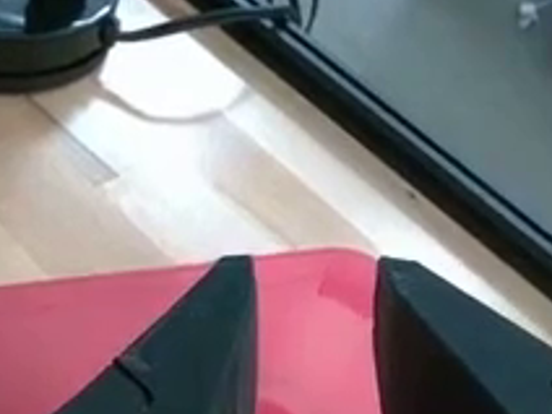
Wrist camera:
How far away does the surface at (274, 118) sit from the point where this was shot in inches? roughly 16.2 inches
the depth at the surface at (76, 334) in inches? roughly 9.1 inches
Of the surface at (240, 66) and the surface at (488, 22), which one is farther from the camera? the surface at (488, 22)
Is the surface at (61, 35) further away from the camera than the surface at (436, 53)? nope
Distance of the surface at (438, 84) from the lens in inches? roughly 87.8 inches
